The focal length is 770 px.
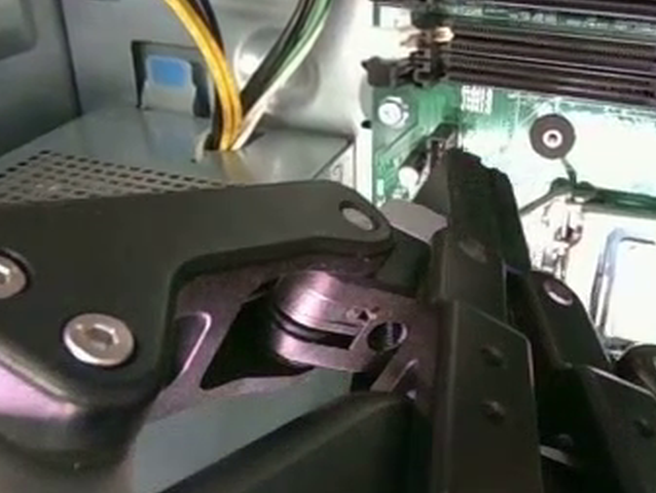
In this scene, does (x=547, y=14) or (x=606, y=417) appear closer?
(x=606, y=417)

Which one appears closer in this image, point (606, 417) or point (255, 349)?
point (606, 417)

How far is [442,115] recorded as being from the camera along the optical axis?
206 millimetres

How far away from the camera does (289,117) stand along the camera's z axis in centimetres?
23.5

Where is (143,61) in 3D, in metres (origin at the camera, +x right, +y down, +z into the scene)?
(-0.058, -0.059, 0.251)

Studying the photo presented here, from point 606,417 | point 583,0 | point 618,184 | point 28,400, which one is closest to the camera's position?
point 28,400

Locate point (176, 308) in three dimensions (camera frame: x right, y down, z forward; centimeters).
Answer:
(-1.6, 0.7, 8.3)

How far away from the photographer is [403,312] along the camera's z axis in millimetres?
116

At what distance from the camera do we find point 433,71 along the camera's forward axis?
0.188m

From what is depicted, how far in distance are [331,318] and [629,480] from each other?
0.157ft

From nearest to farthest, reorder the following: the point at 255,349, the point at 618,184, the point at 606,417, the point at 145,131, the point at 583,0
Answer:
the point at 606,417 < the point at 255,349 < the point at 583,0 < the point at 618,184 < the point at 145,131

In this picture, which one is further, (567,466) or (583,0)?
(583,0)

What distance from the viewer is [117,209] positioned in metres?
0.093

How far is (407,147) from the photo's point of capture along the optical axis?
215mm

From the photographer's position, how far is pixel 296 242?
0.102 m

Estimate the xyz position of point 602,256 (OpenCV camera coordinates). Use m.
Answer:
(0.074, 0.003, 0.201)

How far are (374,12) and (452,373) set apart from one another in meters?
0.126

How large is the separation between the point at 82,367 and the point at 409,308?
0.057 metres

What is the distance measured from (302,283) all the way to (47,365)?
0.046 m

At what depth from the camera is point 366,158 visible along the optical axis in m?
0.229

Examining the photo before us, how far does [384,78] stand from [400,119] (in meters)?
0.024

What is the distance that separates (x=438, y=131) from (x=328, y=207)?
98 millimetres

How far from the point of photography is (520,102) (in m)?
0.196
